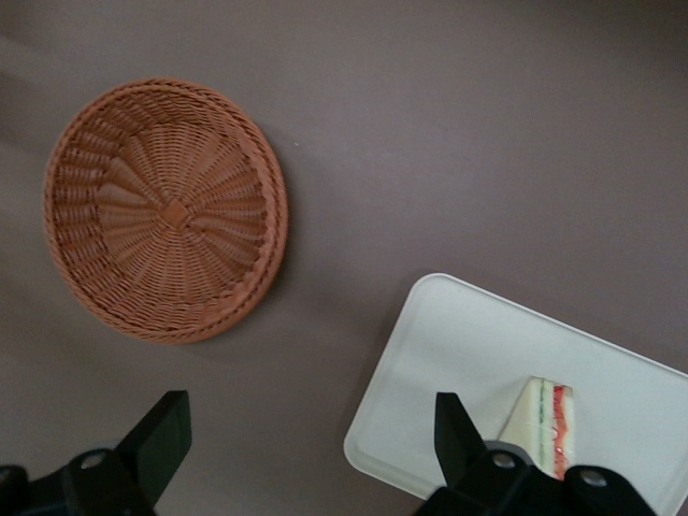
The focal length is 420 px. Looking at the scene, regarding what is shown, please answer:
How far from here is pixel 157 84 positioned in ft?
1.465

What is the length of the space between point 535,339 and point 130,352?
506 mm

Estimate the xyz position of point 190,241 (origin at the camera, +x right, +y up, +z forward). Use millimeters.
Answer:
(-188, 27, 502)

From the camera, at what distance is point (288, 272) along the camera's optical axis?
0.506 m

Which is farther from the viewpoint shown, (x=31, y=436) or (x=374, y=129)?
(x=31, y=436)

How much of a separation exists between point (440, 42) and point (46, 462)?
0.745m

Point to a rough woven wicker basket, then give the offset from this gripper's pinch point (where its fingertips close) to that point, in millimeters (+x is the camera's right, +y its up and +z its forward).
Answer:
[166,219], offset (-207, 105, 339)

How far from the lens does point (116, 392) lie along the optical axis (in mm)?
552

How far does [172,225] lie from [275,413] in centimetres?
26.7

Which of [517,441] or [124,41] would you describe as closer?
[517,441]

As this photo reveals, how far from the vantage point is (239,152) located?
1.585 ft

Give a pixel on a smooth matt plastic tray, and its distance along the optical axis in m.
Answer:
(452, 345), 0.491 m

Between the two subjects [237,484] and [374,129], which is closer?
[374,129]

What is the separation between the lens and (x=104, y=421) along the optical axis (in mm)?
558

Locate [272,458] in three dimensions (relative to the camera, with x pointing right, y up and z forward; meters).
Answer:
(-0.096, -0.251, 0.535)

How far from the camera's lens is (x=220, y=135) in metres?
0.484

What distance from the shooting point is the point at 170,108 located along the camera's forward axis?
0.472 metres

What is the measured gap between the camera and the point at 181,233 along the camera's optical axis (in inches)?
19.79

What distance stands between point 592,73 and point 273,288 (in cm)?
43.0
